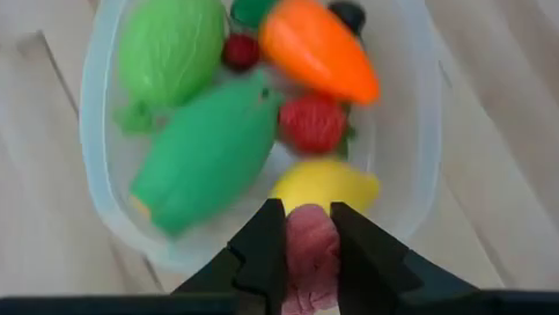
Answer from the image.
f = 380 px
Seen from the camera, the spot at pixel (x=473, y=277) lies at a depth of 23 cm.
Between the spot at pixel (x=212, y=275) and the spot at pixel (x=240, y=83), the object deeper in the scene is the spot at pixel (x=240, y=83).
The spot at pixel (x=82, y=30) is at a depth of 24 cm.
